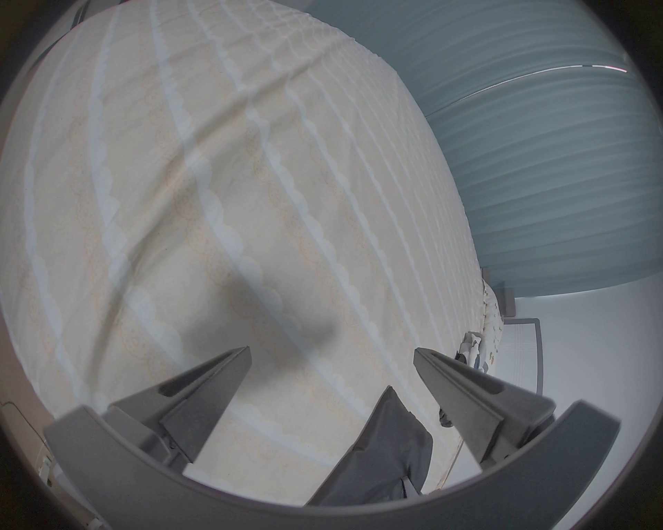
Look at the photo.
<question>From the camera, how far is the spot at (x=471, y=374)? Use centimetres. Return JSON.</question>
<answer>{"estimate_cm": 5.1}</answer>
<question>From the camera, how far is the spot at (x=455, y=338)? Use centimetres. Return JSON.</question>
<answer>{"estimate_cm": 46.5}</answer>
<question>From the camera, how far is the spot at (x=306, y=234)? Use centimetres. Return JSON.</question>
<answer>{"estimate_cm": 16.9}</answer>
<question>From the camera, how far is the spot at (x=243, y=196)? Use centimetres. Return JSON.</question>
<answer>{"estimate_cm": 13.2}</answer>
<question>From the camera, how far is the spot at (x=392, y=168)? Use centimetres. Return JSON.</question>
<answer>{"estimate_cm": 31.0}</answer>
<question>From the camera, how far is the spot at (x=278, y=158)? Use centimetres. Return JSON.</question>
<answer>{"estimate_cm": 15.6}</answer>
